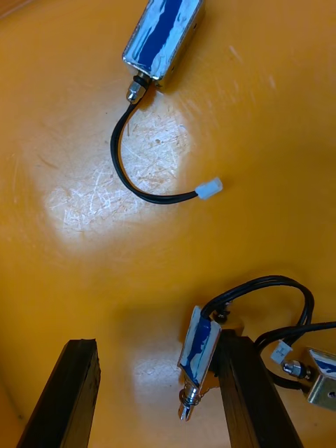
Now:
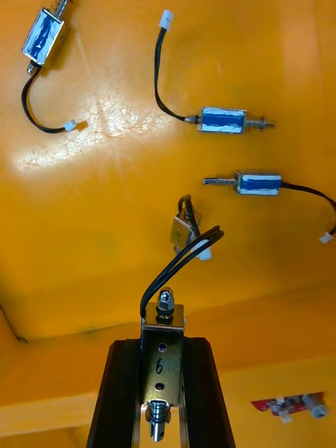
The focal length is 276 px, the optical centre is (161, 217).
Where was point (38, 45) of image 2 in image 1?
[156, 43]
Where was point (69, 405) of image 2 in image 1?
out of view
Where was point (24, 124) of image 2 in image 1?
[111, 191]
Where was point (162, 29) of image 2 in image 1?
out of view
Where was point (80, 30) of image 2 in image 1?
[222, 15]
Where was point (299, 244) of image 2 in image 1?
out of view
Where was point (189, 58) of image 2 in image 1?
out of view
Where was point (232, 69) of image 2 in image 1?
out of view
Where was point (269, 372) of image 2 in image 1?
out of view
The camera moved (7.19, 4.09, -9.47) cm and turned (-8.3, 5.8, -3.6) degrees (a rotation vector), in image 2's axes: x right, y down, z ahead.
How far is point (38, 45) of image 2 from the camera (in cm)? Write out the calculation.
In image 1: (156, 43)
Lens distortion: small
With the camera's turn undone = (156, 43) rotated by (8.3, -5.8, 3.6) degrees = (139, -21)
Parallax in x = 139 - 38 = 101 px
Pixels from centre = 139 - 161 = -22 px
Depth = (focal length * move right - pixels from centre * move ahead) / parallax = (276 * 7.19 - (-22) * (-9.47)) / 101 = (1984.44 - 208.34) / 101 = 1776.1 / 101 = 17.6 cm
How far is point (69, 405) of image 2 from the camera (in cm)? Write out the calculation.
In image 1: out of view, so can't triangulate
Estimated depth ≈ 20.4 cm
